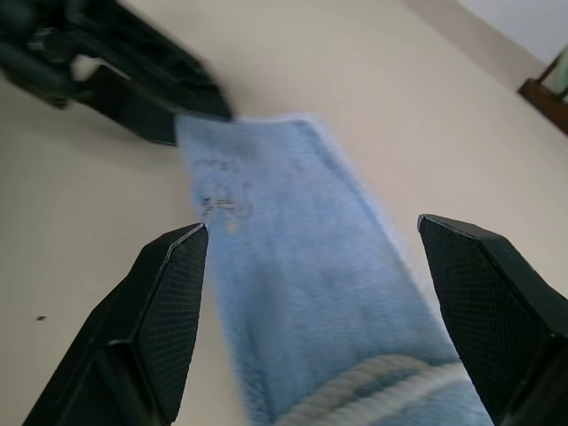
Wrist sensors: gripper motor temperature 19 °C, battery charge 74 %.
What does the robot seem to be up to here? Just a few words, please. Handling or folding a cloth
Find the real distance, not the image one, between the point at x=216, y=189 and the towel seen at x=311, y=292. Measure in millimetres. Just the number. 78
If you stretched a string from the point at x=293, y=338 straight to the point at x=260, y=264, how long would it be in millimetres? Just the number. 40
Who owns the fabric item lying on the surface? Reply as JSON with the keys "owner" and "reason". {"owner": null, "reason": "can't tell from the photo"}
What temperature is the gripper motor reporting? The gripper motor is reporting 19 °C.
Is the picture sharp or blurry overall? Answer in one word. Blurry
